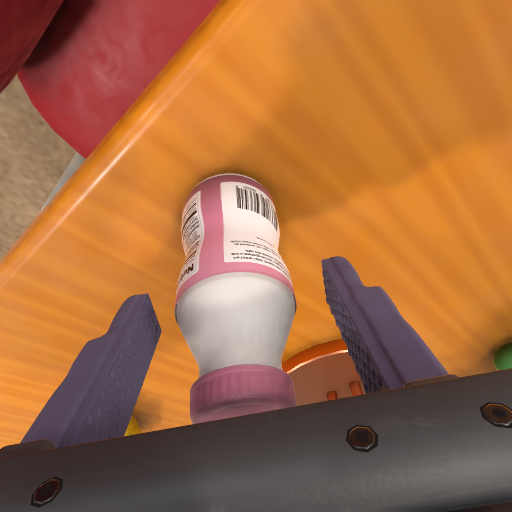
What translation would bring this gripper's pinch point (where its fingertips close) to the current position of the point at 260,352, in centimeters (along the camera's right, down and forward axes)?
(0.9, 1.3, -4.0)

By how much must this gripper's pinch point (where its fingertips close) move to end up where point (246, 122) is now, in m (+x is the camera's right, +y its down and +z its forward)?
(0.003, -0.076, 0.005)

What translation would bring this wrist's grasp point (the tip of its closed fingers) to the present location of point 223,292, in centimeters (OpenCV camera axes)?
(-0.4, -0.5, -3.2)

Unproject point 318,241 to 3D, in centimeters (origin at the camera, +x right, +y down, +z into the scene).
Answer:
(3.7, -0.9, 21.0)

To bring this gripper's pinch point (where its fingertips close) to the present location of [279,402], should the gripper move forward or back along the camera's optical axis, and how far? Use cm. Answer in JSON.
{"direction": "back", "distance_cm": 4.9}

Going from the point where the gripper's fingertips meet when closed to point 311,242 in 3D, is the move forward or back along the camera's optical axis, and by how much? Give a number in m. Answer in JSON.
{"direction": "forward", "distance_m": 0.058}

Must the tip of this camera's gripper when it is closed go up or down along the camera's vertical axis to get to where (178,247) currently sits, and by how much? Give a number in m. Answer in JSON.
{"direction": "up", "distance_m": 0.022}

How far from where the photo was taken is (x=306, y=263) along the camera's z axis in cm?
22.2

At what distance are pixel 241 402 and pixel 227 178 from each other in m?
0.101

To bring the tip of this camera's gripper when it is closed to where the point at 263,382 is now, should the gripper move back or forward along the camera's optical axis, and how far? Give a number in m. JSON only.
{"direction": "back", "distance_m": 0.050}

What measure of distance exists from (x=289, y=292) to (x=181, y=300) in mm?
39

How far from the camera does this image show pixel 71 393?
9.7 cm

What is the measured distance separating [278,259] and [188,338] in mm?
44

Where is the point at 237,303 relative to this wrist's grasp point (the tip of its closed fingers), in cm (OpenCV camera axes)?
(0.1, -0.1, -3.4)

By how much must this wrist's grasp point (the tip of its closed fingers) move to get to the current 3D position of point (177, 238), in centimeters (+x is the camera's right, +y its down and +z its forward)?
(-3.6, -2.7, 4.6)

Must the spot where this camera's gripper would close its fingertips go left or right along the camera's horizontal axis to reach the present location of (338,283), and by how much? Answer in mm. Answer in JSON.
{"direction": "right", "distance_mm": 36}

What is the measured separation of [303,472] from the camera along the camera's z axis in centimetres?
5.1

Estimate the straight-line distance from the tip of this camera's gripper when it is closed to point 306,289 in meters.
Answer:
0.098

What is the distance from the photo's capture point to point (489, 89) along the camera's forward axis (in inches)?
6.16

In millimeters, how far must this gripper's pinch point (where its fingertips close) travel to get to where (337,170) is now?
81
